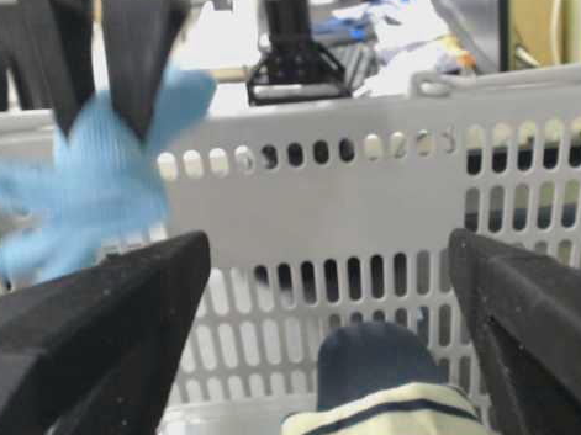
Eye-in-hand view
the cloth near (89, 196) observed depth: 28.2 cm
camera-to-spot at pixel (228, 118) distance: 39.3 cm
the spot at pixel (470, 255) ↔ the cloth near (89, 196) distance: 17.7 cm
